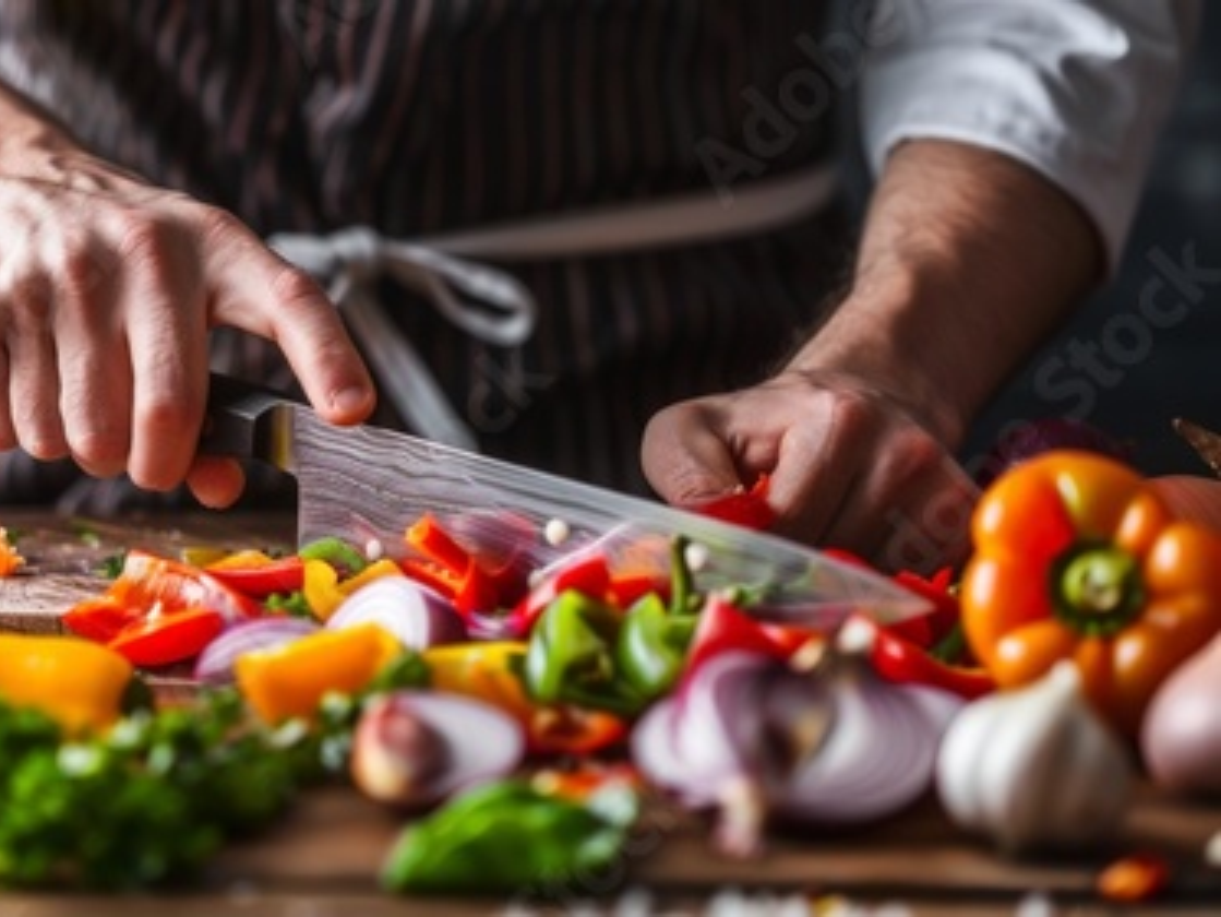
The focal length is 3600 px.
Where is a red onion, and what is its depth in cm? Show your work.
Pixel: (790, 745)
Opposite edges: (633, 748), (941, 738)
Size in pixels = √((941 − 633)² + (748 − 738)²) = 308 px
Physical size ≈ 8.0 cm
Distance from the camera = focal length × physical size ÷ size in pixels = 3600 × 8.0 ÷ 308 = 93.5 cm
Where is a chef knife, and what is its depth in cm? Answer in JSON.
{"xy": [502, 505], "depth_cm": 118.8}
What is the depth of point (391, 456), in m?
1.218
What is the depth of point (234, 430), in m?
1.237
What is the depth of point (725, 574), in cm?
110.8
